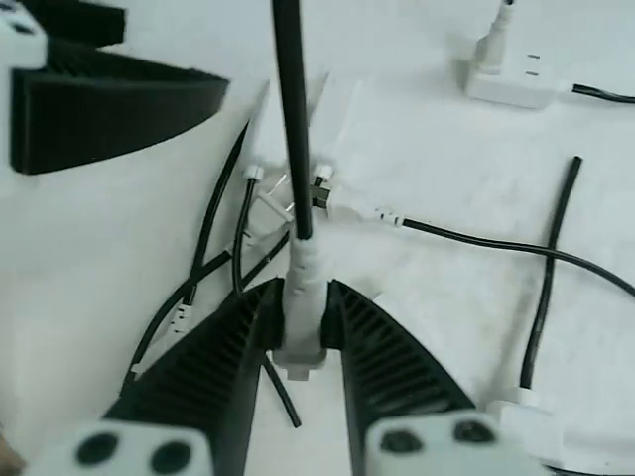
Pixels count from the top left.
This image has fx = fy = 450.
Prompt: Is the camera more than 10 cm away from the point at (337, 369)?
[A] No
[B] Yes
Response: B

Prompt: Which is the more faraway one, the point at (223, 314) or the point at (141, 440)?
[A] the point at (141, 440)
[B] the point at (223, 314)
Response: B

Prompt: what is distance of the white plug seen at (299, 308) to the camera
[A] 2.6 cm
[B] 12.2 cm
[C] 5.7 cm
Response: B

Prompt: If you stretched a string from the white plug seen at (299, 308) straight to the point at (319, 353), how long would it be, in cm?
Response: 1.8 cm.

